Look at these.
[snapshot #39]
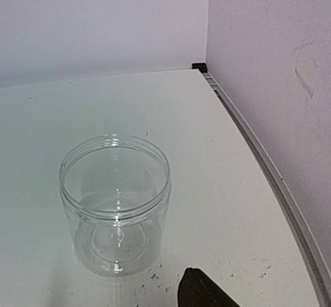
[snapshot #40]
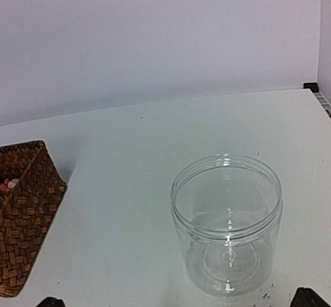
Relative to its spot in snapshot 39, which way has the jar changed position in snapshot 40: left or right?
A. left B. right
B
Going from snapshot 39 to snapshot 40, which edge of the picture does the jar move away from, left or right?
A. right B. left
B
